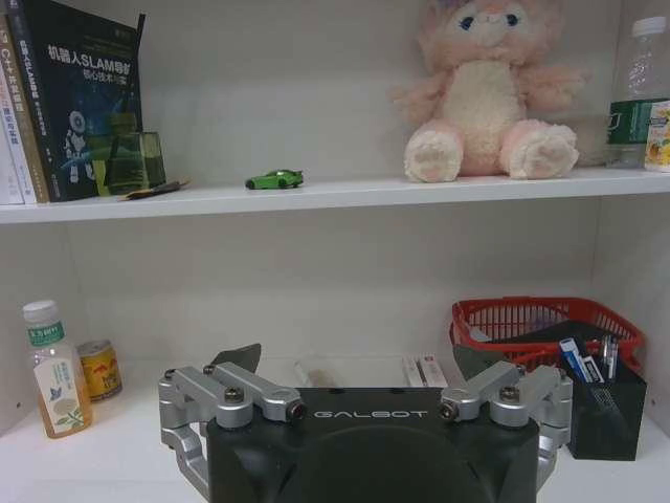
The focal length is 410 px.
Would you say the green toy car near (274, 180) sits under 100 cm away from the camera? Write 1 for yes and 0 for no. 1
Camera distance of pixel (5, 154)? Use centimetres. approx. 55.2 cm
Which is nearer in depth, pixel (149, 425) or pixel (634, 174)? pixel (634, 174)
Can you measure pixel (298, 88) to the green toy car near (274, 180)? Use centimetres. approx. 21.8 cm
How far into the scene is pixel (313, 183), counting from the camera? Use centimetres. approx. 61.5 cm
